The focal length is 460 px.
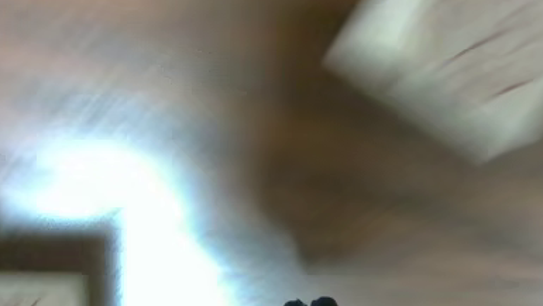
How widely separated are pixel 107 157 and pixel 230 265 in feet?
0.12

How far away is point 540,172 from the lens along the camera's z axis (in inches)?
3.99

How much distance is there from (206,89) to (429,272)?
68 millimetres

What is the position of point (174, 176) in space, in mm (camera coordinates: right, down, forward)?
(-21, 5, 102)

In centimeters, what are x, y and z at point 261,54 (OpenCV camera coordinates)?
(-0.2, -2.0, 9.5)

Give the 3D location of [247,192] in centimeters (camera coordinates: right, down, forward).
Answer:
(-0.5, 0.9, 10.3)

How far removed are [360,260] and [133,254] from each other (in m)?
0.05

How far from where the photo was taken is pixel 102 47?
0.10 meters

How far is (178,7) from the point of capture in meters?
0.09

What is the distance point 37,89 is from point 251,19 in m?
0.05

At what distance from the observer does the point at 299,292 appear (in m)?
0.11

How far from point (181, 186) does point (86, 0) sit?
0.04 m

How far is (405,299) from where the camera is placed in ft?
0.36

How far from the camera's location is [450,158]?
3.96 inches

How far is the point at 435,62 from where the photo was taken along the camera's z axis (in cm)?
9.5

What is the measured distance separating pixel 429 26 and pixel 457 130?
0.93 inches

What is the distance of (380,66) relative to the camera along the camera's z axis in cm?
9.5

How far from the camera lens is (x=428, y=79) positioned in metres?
0.10
